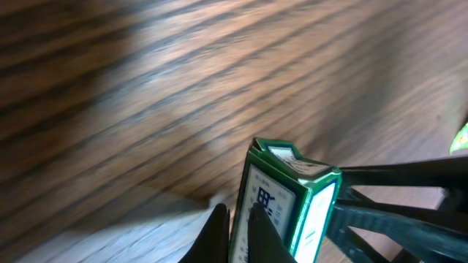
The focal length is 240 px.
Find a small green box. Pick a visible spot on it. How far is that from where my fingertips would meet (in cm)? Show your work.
Where the fingertips would meet: at (232, 216), depth ≈ 9.5 cm
Small green box: at (291, 183), depth ≈ 8.4 cm
Ahead = object depth - fingertip depth = 8.4 - 9.5 = -1.1 cm
Right of the fingertips ≈ 2.1 cm
Down from the fingertips ≈ -1.6 cm
Straight-line distance = sqrt(ahead^2 + right^2 + down^2) = sqrt((-1.1)^2 + 2.1^2 + (-1.6)^2) = 2.9 cm
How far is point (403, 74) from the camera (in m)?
0.155
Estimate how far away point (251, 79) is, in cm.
8.6
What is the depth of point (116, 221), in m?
0.078
